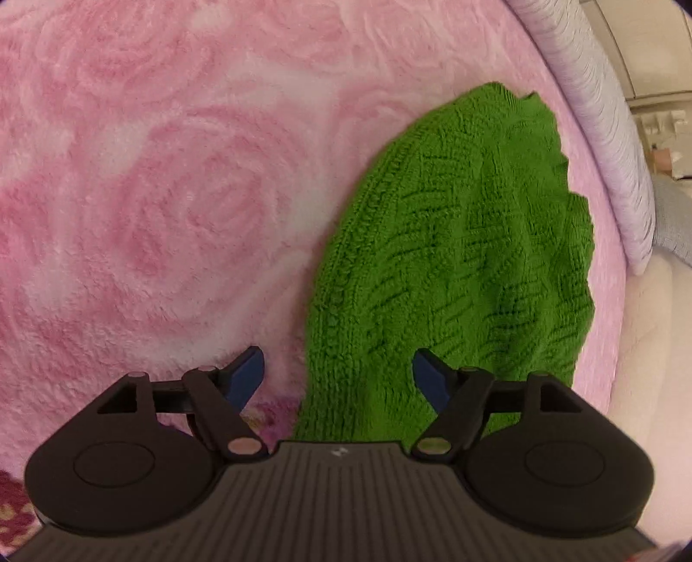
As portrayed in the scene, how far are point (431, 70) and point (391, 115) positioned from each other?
0.083 metres

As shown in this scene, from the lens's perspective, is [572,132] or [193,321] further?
[572,132]

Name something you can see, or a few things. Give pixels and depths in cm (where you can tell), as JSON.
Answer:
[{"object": "grey ribbed cushion", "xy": [606, 130], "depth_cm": 49.1}, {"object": "pink rose-patterned blanket", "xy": [173, 195], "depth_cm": 11.9}, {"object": "green knitted garment", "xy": [454, 260]}]

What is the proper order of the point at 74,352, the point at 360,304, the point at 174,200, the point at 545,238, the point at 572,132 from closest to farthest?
the point at 74,352 → the point at 174,200 → the point at 360,304 → the point at 545,238 → the point at 572,132

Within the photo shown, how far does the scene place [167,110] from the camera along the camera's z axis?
0.112 metres

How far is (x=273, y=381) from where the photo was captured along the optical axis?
150mm

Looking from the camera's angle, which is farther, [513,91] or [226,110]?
[513,91]

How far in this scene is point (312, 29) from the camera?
15.7cm

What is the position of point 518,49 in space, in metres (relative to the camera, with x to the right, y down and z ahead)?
(0.253, -0.345, 0.345)

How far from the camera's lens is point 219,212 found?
133 millimetres

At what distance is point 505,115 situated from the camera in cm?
26.1

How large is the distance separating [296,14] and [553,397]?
0.230m

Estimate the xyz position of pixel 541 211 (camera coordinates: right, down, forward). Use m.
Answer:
(0.199, -0.072, 0.290)

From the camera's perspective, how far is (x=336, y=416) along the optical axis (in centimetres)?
15.1

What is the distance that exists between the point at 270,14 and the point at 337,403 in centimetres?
22.1

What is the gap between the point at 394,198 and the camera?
177 mm

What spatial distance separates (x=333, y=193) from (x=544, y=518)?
16.5 cm

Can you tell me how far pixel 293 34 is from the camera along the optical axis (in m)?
0.149
